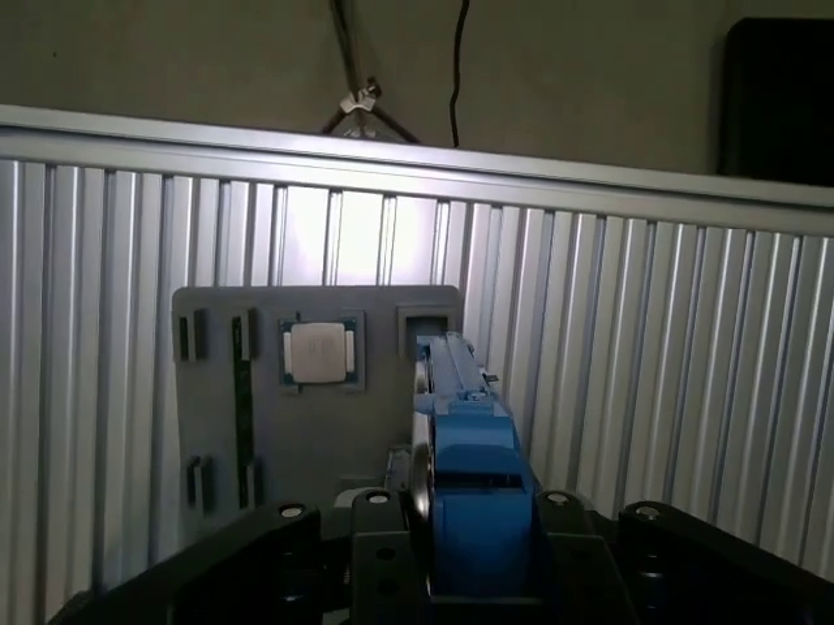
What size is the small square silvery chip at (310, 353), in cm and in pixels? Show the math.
True size ≈ 4.3 cm
Edges: (284, 353), (345, 353)
Apparent size = 345 − 284 = 61 px
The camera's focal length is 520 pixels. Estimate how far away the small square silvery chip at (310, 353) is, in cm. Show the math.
Distance from the camera = focal length × true size ÷ apparent size = 520 × 4.3 ÷ 61 = 36.7 cm
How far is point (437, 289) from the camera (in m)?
0.377
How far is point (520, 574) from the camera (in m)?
0.113
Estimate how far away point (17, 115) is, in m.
0.352
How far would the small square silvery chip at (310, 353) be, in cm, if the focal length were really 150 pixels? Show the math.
Distance from the camera = focal length × true size ÷ apparent size = 150 × 4.3 ÷ 61 = 10.6 cm
